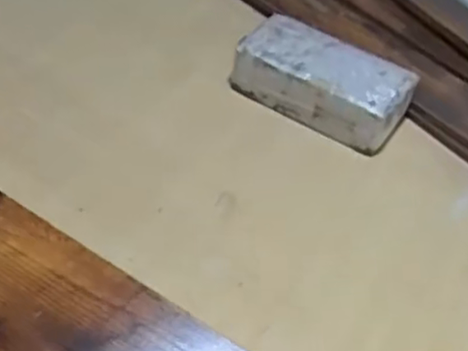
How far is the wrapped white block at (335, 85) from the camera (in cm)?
77.1
